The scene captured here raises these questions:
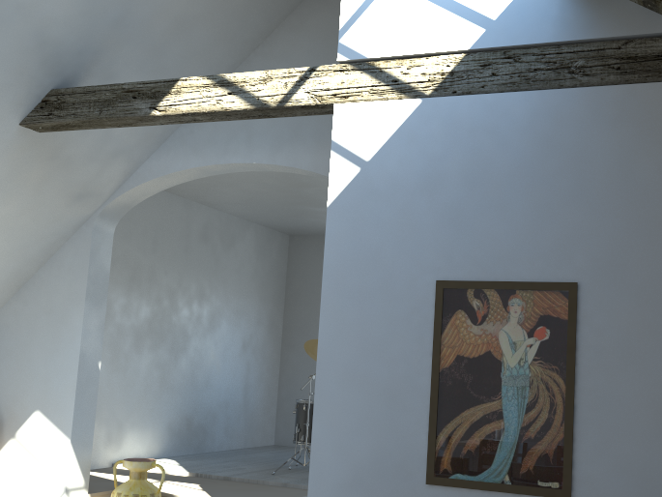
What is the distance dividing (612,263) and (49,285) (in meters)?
4.86

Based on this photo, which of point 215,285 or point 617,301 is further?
point 215,285

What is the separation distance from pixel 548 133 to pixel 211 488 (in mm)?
4851

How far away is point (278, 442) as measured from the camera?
11884 mm

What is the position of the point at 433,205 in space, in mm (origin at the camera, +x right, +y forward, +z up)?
(548, 4555, 230)

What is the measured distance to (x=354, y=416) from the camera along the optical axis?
4.56 metres

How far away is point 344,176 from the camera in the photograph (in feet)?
15.8

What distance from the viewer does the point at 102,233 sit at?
728 cm

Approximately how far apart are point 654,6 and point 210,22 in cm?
326

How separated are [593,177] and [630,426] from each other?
1231mm

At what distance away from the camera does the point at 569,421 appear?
4.07 m

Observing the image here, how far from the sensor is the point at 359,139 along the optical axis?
4.80 meters

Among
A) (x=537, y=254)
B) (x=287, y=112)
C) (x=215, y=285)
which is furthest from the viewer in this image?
(x=215, y=285)

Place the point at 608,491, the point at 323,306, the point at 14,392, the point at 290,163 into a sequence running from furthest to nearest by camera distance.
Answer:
the point at 14,392 > the point at 290,163 > the point at 323,306 > the point at 608,491

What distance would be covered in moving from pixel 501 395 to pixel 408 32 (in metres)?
2.06

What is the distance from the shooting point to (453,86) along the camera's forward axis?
15.2ft

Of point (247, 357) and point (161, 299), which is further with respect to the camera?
point (247, 357)

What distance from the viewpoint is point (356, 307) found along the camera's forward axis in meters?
4.65

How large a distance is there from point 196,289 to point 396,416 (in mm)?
6121

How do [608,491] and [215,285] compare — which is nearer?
[608,491]

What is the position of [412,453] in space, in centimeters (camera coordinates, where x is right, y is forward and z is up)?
(42, 439, -106)

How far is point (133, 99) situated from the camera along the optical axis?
5555 millimetres

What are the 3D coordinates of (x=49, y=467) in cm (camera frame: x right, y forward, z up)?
(-223, 697, -174)
